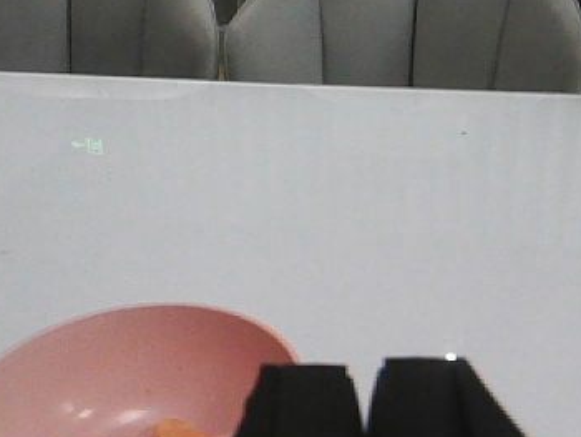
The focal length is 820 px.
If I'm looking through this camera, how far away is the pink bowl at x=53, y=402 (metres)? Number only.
0.372
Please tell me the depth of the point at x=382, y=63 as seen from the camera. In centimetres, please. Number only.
114.7
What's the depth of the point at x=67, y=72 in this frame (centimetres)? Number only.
123.9
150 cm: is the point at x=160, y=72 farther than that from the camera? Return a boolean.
False
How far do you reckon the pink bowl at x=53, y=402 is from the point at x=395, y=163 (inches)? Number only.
15.2
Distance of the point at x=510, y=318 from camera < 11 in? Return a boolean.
False
